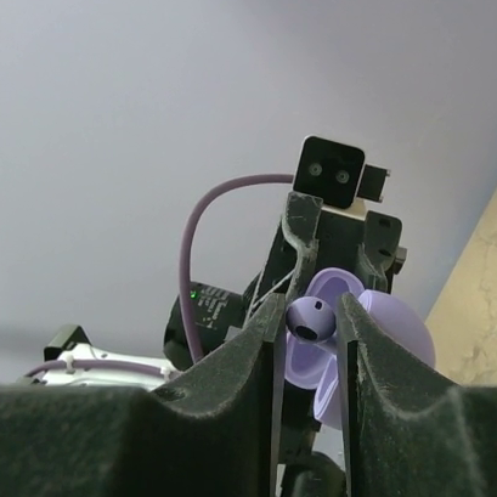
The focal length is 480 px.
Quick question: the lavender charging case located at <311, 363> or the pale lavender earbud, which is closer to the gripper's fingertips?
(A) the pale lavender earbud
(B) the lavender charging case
A
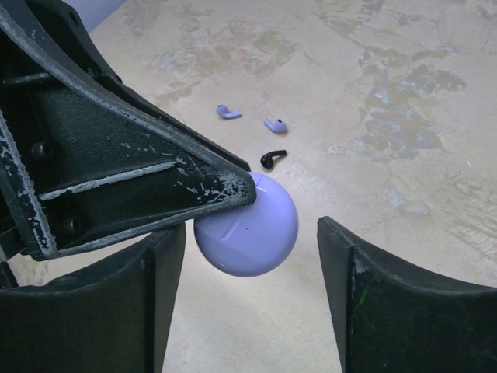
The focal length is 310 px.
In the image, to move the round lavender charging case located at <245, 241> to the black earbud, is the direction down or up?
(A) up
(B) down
A
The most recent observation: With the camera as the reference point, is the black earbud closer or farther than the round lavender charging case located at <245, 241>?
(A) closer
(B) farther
B
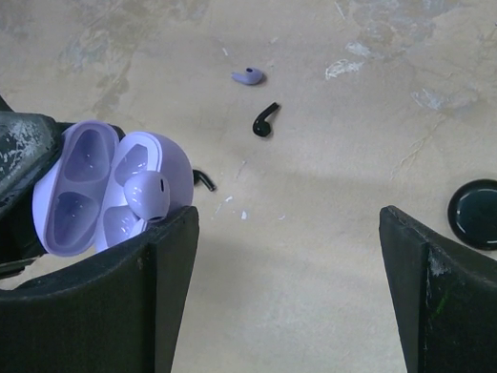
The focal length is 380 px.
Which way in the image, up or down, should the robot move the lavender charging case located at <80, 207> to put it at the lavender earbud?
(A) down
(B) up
B
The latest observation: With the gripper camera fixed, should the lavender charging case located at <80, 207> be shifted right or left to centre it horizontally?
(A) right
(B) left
A
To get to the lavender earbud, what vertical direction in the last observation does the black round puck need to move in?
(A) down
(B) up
B
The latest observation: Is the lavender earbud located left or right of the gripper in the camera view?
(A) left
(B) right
A
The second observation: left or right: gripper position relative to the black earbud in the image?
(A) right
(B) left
B
